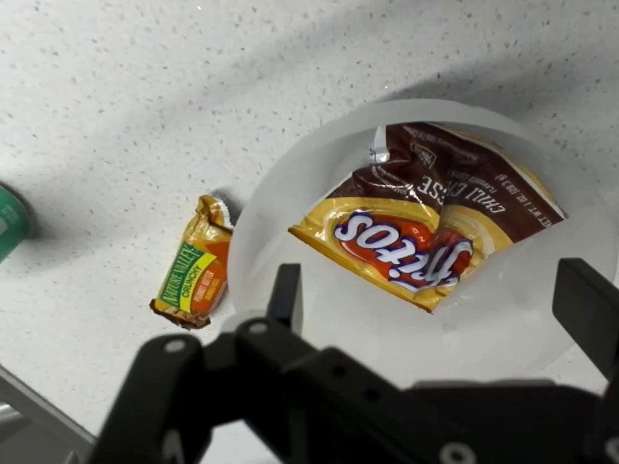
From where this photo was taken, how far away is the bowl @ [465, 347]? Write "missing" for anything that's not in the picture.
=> I'd say 33.0 cm.
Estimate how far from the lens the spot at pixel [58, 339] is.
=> Maybe 42.9 cm.
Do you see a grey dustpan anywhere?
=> no
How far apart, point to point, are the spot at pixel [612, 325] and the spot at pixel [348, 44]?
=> Straight line: 20.0 cm.
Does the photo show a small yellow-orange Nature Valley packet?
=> yes
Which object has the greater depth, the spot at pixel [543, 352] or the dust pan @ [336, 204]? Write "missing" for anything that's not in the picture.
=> missing
